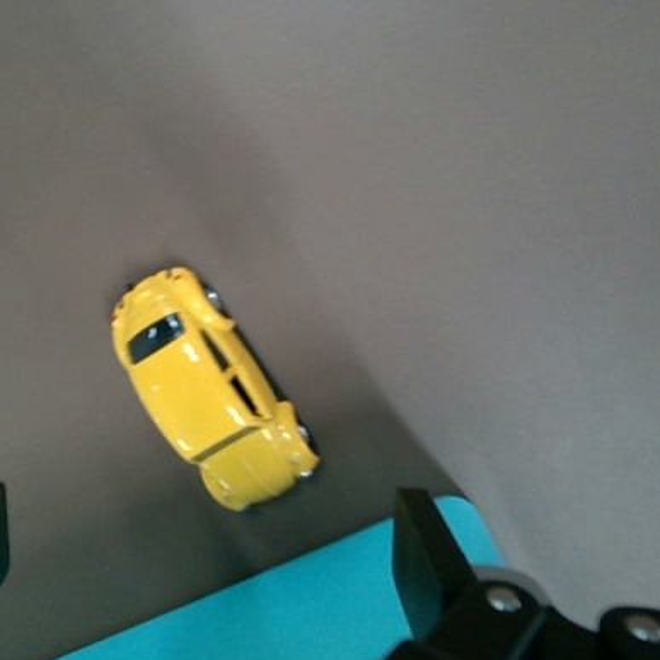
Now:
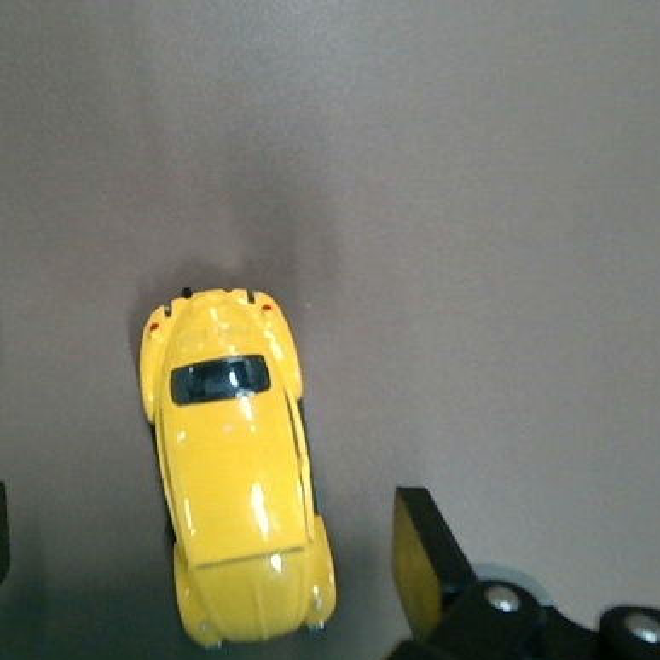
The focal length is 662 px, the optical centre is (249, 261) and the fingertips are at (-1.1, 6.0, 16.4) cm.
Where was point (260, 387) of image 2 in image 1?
[181, 332]
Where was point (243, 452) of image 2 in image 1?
[195, 376]
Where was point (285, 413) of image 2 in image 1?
[204, 342]
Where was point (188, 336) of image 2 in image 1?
[133, 315]
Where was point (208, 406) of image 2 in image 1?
[156, 355]
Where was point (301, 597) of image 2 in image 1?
[278, 461]
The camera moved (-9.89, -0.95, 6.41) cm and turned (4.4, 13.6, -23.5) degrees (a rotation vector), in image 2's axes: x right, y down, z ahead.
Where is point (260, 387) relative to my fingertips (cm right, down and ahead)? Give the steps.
Match in image 1: (181, 332)
Lens distortion: small
Without the rotation = (181, 332) rotated by (-4.4, -13.6, 23.5) degrees = (-18, 320)
Shift in x = -18 - 260 = -278 px
Pixels from centre = -18 - 249 = -267 px
Depth = (focal length · move right - pixels from centre · move ahead) / shift = (662 · (-9.89) - (-267) · 6.41) / (-278) = (-6547.18 - (-1711.47)) / (-278) = -4835.71 / (-278) = 17.4 cm
Right of the camera = (x - centre x) · depth / focal length = (260 - 249) · 17.4 / 662 = 0.3 cm
Down from the camera = (y - centre y) · depth / focal length = (387 - 261) · 17.4 / 662 = 3.3 cm
From the fingertips = (right, down, depth) - fingertips = (0.3, 3.3, 17.4) - (-1.1, 6.0, 16.4) = (1.4, -2.7, 1.0) cm
If I closed now, would that point be between the fingertips? no
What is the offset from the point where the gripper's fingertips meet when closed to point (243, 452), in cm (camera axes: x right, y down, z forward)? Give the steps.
Match in image 1: (195, 376)
Lens distortion: small
Without the rotation = (195, 376) rotated by (-4.4, -13.6, 23.5) degrees = (-24, 369)
Shift in x = -24 - 243 = -267 px
Pixels from centre = -24 - 249 = -273 px
Depth = (focal length · move right - pixels from centre · move ahead) / shift = (662 · (-9.89) - (-273) · 6.41) / (-267) = (-6547.18 - (-1749.93)) / (-267) = -4797.25 / (-267) = 18.0 cm
Right of the camera = (x - centre x) · depth / focal length = (243 - 249) · 18.0 / 662 = -0.2 cm
Down from the camera = (y - centre y) · depth / focal length = (452 - 261) · 18.0 / 662 = 5.2 cm
From the fingertips = (right, down, depth) - fingertips = (-0.2, 5.2, 18.0) - (-1.1, 6.0, 16.4) = (0.9, -0.8, 1.6) cm
If I closed now, would that point be between the fingertips? no
